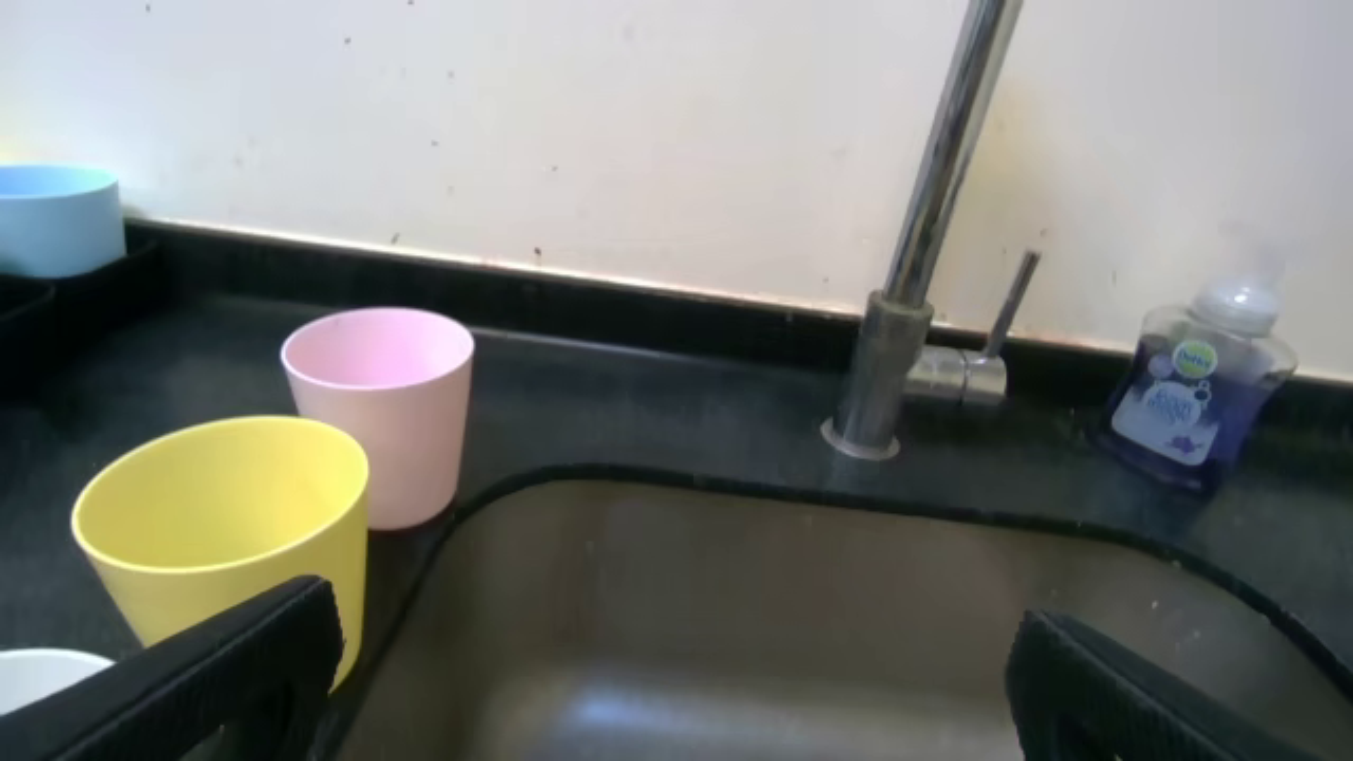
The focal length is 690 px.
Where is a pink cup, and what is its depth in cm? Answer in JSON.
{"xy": [385, 402], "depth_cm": 25.6}
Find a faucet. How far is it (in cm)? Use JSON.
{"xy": [929, 233], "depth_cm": 33.3}
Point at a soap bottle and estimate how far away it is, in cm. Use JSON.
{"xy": [1195, 381], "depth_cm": 36.6}
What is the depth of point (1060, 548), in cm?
33.5
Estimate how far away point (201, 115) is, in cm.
41.4
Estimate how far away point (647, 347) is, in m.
0.45
